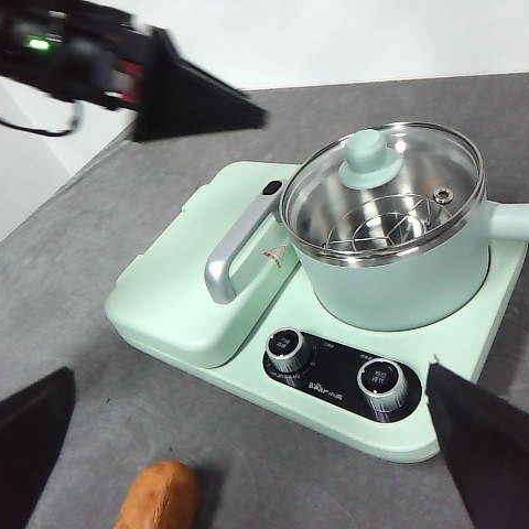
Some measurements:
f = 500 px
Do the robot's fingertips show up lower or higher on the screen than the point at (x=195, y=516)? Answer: higher
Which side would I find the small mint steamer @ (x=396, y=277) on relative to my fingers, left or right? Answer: right
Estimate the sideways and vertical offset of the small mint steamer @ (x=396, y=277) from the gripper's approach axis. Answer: right 10.5 cm, down 6.7 cm
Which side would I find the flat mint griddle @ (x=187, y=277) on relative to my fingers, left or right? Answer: left
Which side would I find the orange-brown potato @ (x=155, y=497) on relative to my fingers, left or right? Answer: left
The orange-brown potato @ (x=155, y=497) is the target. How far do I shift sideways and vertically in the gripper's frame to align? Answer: left 7.4 cm, down 23.8 cm
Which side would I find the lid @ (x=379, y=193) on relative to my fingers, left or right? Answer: right
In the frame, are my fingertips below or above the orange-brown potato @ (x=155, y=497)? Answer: above
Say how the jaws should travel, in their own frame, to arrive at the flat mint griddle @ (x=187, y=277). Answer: left 6.2 cm, down 12.0 cm, forward 35.1 cm
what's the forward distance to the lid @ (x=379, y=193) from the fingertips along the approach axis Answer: about 27.4 cm
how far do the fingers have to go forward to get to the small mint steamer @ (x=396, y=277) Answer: about 22.6 cm
